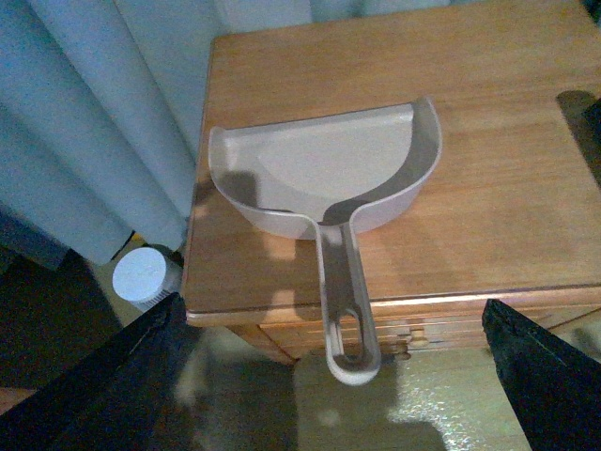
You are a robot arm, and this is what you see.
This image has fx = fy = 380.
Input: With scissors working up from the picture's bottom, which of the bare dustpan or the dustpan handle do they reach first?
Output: The dustpan handle
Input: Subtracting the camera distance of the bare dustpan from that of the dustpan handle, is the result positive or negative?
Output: Negative
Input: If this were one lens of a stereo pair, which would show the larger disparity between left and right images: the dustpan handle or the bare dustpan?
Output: The dustpan handle
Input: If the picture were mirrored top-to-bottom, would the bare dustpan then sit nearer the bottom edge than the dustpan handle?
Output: Yes
